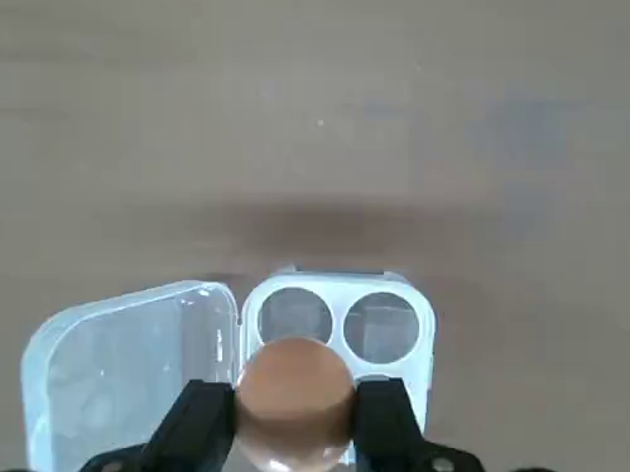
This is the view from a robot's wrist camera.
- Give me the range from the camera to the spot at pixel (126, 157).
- 28.2cm
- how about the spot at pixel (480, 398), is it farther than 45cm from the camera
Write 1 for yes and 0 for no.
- 0
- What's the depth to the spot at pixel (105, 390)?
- 22.1cm
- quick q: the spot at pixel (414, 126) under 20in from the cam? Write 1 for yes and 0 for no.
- 1
